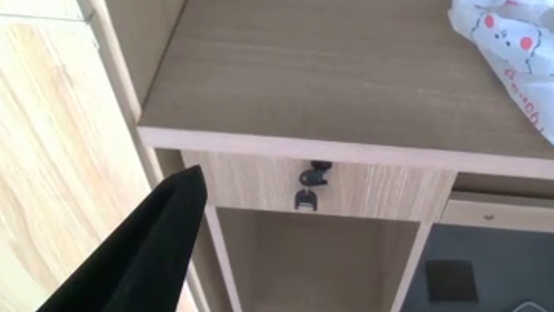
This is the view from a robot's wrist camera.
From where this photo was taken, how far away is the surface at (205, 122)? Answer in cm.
51.2
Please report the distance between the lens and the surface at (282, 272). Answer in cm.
101.5
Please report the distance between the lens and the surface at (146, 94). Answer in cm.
53.2
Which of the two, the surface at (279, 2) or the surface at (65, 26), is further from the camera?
surface at (279, 2)
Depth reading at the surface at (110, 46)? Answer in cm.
46.6
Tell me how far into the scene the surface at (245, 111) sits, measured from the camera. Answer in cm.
52.1
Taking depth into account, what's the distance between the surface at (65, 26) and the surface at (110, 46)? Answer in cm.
3.9
